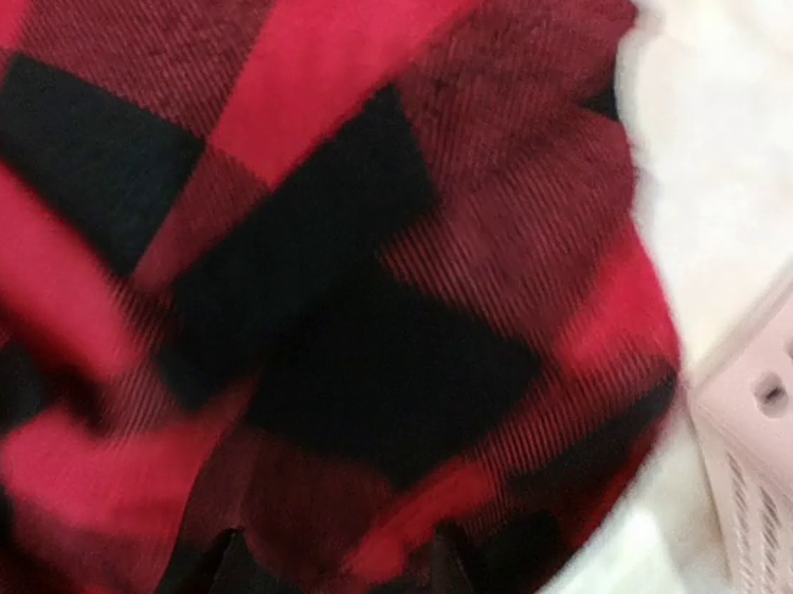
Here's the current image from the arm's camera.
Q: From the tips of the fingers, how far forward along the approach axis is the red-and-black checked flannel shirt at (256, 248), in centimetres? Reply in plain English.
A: 2.1 centimeters forward.
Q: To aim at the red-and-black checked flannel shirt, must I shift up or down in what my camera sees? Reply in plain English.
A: Shift up.
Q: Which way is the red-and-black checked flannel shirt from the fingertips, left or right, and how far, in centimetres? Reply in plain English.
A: It comes to 1.5 centimeters left.
